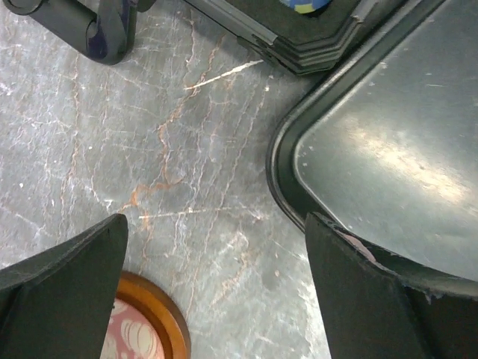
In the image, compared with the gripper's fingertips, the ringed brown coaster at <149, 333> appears lower.
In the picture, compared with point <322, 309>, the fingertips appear higher.
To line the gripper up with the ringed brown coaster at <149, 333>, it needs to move 4.2 centimeters left.
